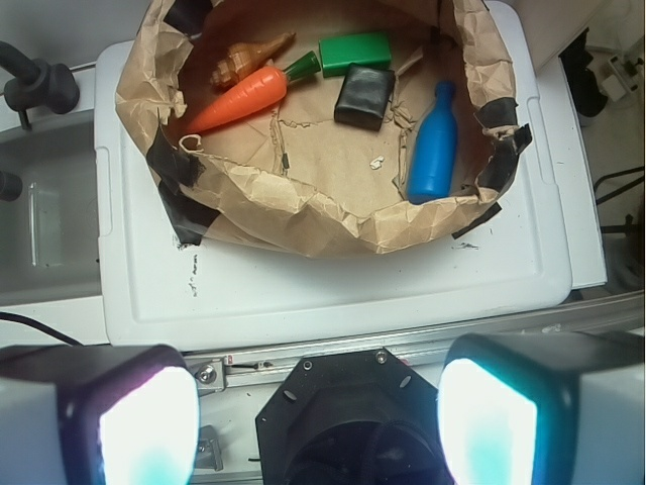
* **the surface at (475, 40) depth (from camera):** 19.1 centimeters
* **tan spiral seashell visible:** yes
